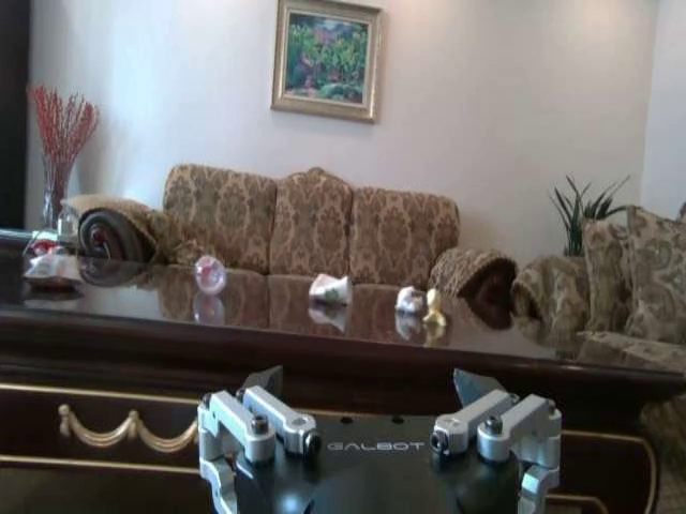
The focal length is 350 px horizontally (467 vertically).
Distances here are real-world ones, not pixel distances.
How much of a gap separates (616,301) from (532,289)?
30.7cm

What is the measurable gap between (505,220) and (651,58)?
1513 millimetres

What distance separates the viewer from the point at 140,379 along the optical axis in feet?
1.901

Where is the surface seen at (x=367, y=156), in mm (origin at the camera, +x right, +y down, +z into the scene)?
(141, -599, 2686)

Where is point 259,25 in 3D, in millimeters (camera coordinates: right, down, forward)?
(-671, -1332, 2621)

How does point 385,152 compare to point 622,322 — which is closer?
point 622,322

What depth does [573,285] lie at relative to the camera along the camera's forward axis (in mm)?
1494

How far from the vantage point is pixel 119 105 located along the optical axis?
101.73 inches

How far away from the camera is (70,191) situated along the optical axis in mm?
2582

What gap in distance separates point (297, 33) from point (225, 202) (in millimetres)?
1124

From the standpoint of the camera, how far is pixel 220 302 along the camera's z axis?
72.6cm

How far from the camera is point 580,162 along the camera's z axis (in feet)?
9.067

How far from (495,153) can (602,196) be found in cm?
74.9

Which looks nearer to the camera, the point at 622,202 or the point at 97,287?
the point at 97,287

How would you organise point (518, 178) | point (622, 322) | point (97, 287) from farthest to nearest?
1. point (518, 178)
2. point (622, 322)
3. point (97, 287)

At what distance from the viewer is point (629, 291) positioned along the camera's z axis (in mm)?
1386

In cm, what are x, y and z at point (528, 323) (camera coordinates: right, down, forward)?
(48.5, 12.8, 93.8)

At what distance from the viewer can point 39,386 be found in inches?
22.46

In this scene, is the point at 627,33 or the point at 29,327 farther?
the point at 627,33

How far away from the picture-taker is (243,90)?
263.0cm

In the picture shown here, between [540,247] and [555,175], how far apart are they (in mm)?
452

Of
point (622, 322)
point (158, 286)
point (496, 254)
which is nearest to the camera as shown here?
point (158, 286)

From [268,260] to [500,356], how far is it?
6.218ft
